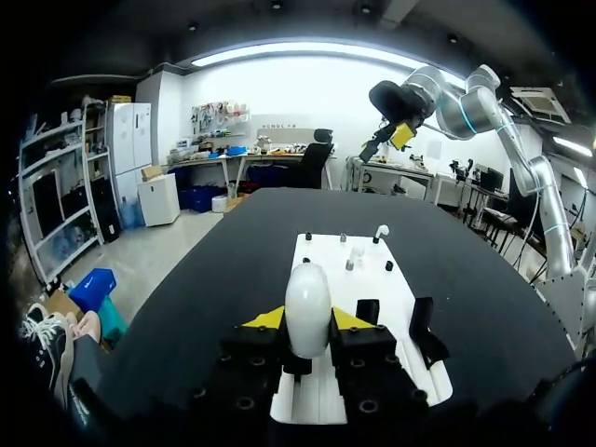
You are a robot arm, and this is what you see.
[request] Depth-wise, which is further back, the spot at 183,325 or the spot at 302,337?
[reply] The spot at 183,325
[request] How far apart are the spot at 151,158 and the spot at 406,160 in real space, point to point? No need to be exact.
[reply] 4.0 m
[request] If you measured from the camera, how much farther would the spot at 151,158 be than the spot at 165,274? No need to be exact.
[reply] 1.0 m
